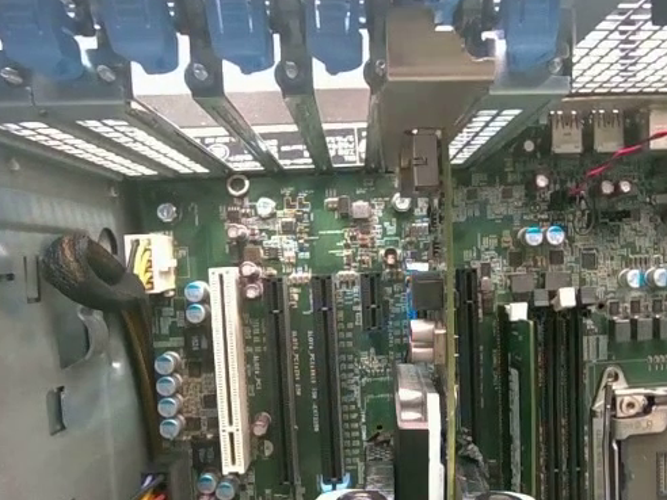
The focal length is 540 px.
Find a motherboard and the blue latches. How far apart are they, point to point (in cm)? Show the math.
Motherboard: at (301, 247), depth ≈ 23.1 cm
Blue latches: at (233, 33), depth ≈ 10.7 cm
Difference across the image ≈ 3.3 cm
Depth difference = 23.1 − 10.7 = 12.4 cm
Straight-line distance = √(difference across the image² + depth difference²) = √(3.3² + 12.4²) = 12.8 cm
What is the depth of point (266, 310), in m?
0.229
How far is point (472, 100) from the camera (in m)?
0.130
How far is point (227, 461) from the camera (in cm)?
22.2
